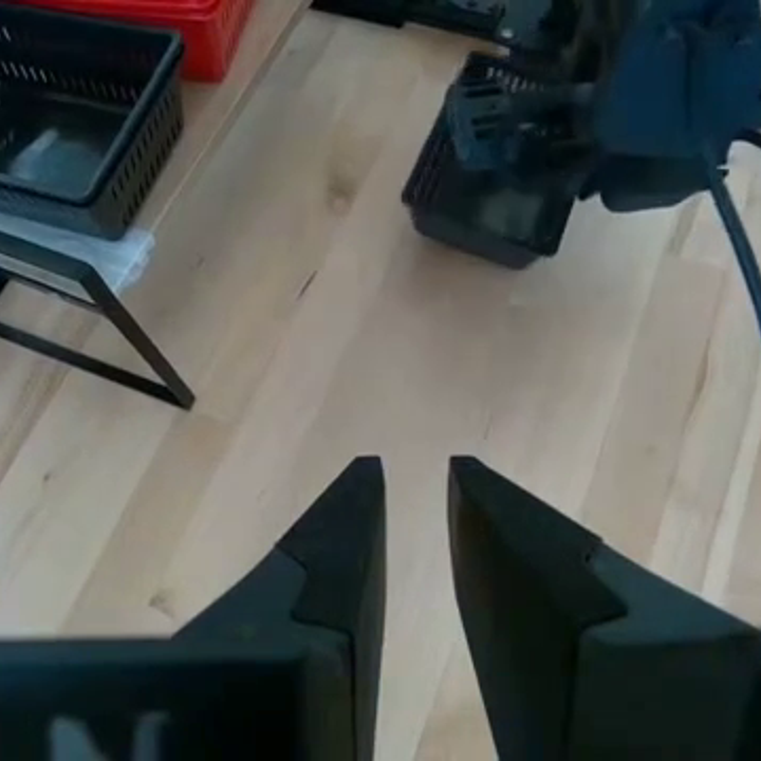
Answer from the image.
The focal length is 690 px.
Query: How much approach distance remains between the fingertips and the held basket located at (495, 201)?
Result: Something like 406mm.
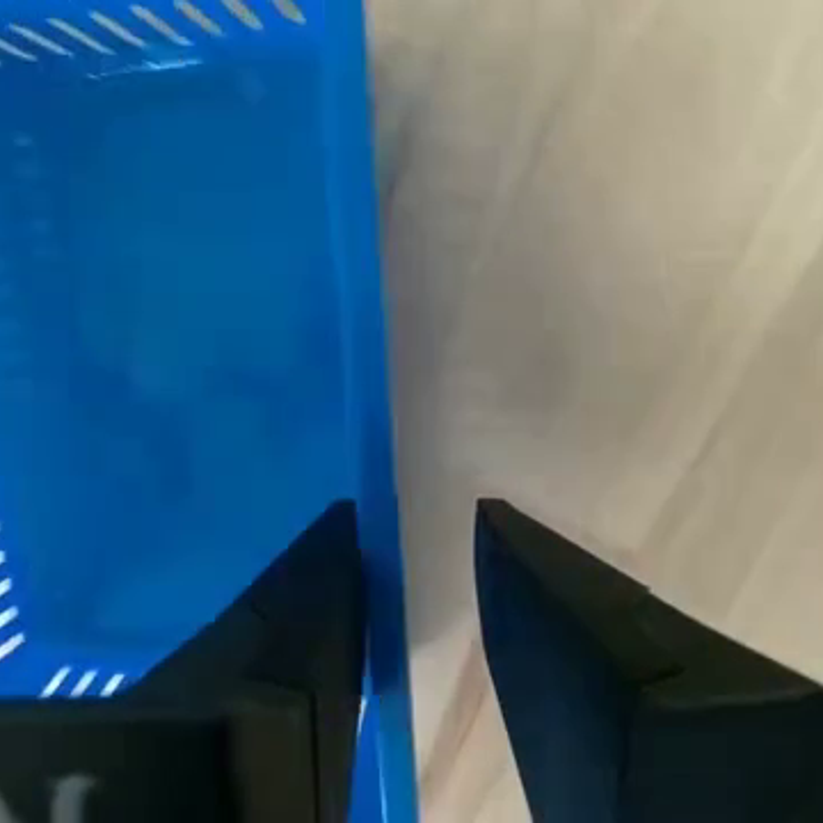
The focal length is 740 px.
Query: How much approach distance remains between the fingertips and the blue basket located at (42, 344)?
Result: Something like 46mm.
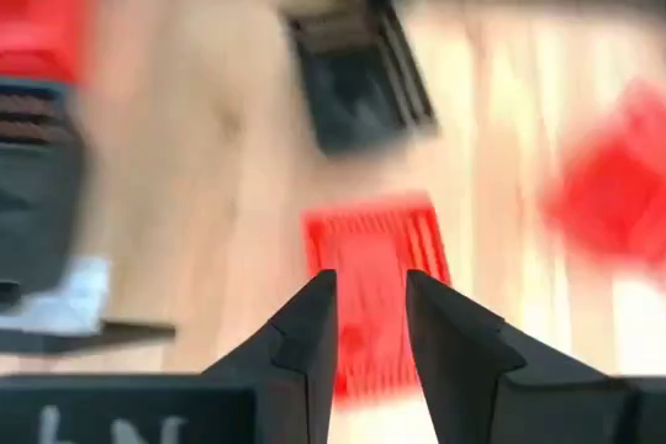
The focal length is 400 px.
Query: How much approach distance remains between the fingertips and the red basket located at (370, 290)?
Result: Something like 229mm.
